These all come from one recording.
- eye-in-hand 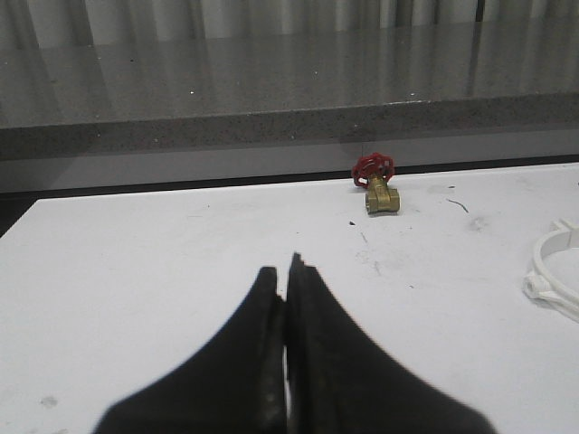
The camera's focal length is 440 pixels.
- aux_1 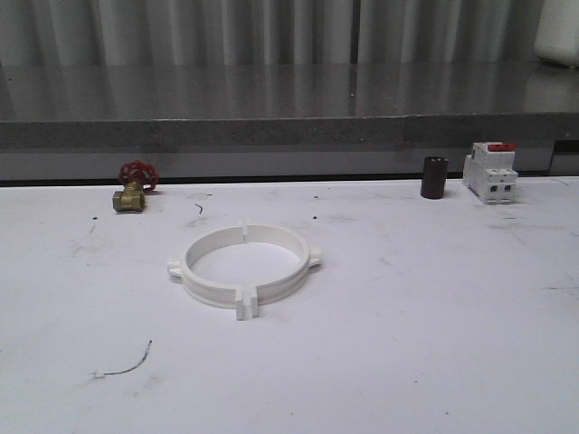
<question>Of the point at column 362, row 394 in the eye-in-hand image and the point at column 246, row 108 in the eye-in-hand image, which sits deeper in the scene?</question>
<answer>point at column 246, row 108 in the eye-in-hand image</answer>
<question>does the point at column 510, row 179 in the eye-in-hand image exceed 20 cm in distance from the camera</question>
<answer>Yes</answer>
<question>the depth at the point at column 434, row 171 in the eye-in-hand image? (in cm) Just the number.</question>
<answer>58.4</answer>
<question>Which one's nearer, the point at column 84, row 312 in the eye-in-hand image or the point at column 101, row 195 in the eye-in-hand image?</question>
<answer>point at column 84, row 312 in the eye-in-hand image</answer>
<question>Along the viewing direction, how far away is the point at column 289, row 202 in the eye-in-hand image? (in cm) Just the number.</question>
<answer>52.7</answer>
